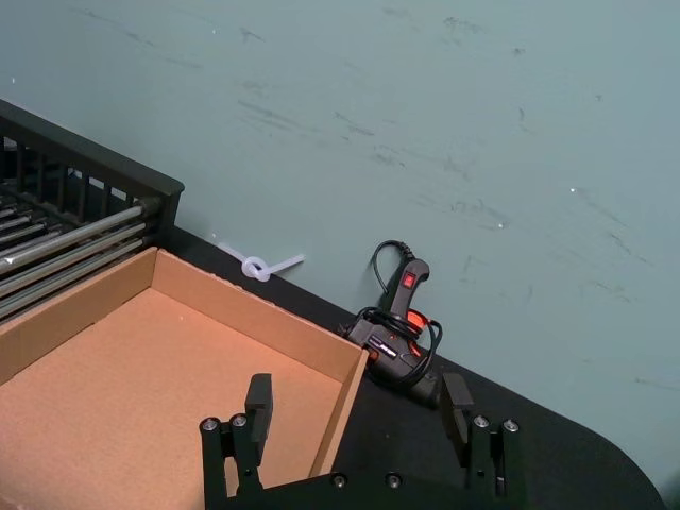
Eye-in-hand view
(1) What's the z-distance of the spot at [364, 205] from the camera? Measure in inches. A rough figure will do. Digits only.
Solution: 16
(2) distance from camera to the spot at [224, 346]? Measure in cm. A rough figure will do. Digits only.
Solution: 34
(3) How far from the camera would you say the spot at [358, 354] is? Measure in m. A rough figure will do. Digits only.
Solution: 0.34
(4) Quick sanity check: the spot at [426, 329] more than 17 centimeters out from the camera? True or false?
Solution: true
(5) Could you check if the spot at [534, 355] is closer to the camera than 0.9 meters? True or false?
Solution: true
